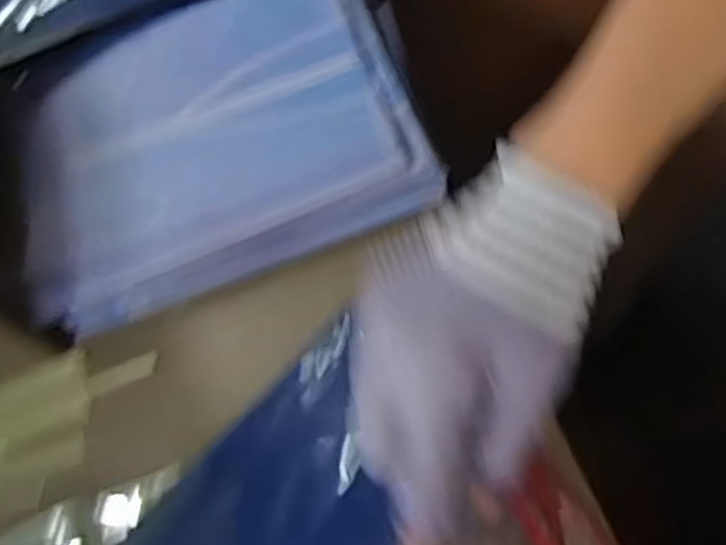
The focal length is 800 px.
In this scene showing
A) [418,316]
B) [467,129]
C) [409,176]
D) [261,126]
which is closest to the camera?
[418,316]

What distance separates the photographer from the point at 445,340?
29.1 centimetres

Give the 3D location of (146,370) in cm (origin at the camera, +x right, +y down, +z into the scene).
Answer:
(-15.1, 6.8, 61.8)

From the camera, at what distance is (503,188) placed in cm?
29.9

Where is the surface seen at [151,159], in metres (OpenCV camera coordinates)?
(-0.161, -0.090, 0.656)

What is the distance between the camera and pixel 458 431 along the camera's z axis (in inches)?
11.75

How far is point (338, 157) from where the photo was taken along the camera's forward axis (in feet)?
1.993

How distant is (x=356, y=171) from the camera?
1.944 feet

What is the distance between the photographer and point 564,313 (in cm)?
29.6

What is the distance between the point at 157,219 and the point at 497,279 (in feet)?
1.270

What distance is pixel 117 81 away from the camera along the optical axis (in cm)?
68.6

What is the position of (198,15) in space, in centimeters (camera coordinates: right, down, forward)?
(-13.6, -21.9, 69.0)

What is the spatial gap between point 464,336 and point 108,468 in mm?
395

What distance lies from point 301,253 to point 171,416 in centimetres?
14.6

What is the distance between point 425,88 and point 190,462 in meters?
0.697

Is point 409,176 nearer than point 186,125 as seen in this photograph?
Yes

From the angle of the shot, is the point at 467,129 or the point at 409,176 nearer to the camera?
the point at 409,176

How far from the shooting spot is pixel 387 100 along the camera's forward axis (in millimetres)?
634

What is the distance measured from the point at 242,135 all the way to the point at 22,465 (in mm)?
277

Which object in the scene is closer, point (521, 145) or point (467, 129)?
point (521, 145)

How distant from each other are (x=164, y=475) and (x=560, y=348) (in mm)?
351

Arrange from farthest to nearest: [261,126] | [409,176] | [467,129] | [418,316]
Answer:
[467,129]
[261,126]
[409,176]
[418,316]

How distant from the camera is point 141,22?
2.273 feet
